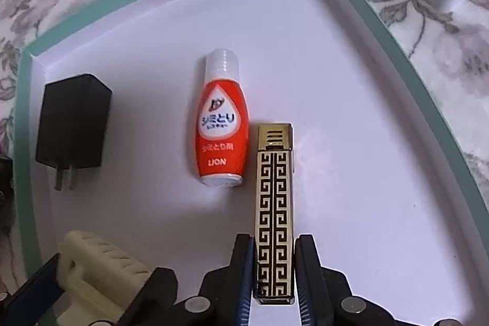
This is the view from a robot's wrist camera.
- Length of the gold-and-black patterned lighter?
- Looks like 8.1 centimetres.
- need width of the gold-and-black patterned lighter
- Looks like 1.6 centimetres.
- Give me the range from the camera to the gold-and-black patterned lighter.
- 14.3 centimetres, roughly.
